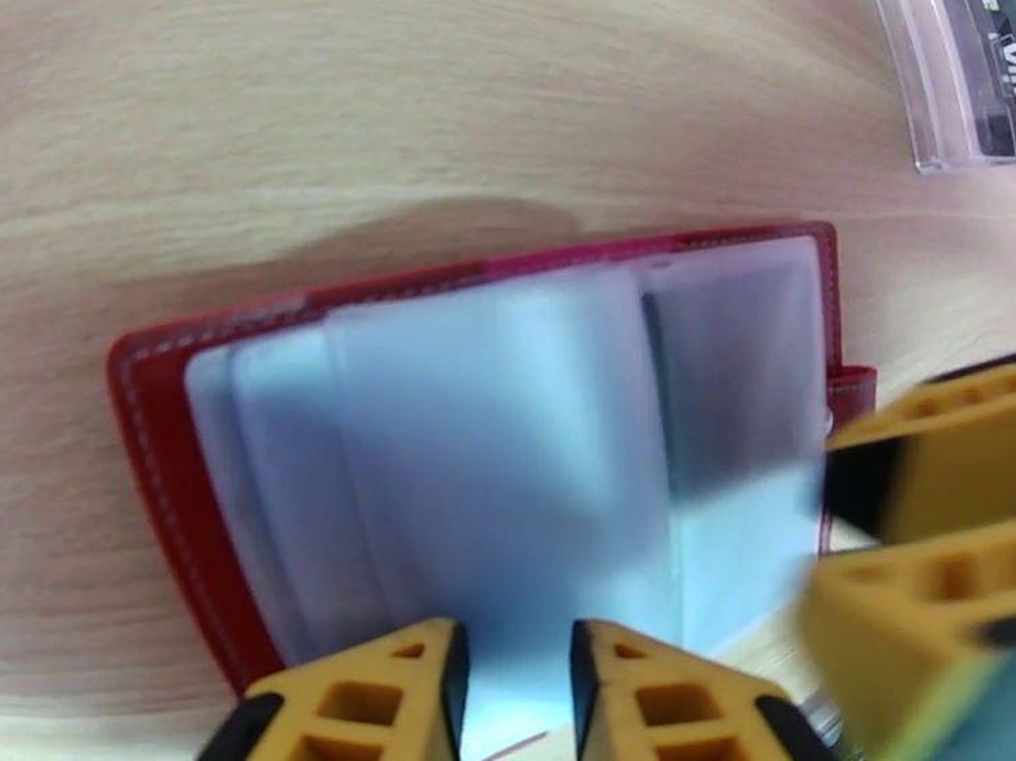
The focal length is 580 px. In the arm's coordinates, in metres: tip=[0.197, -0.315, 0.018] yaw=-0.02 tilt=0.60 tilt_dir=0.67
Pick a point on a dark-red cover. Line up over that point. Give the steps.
Dark-red cover: pixel (147, 361)
Spot straight below the gripper: (514, 632)
Offset right in the picture ≈ -0.055 m
Offset up in the picture ≈ 0.050 m
Picture right, in the arm's axes = (cos(yaw), sin(yaw)) = (cos(-0.02), sin(-0.02)) = (1.000, -0.020)
Picture up, in the arm's axes = (-sin(yaw), cos(yaw)) = (0.020, 1.000)
Move = offset right × picture right + offset up × picture up = -0.055 × (1.000, -0.020) + 0.050 × (0.020, 1.000) = (-0.054, 0.051) m
Goal = tip + move = (0.197, -0.315) + (-0.054, 0.051) = (0.143, -0.264) m
Length of the move = √((-0.054)² + 0.051²) = 0.074 m
Lined up to begin with (within 0.02 m)? 0.074 ≥ 0.02, so no
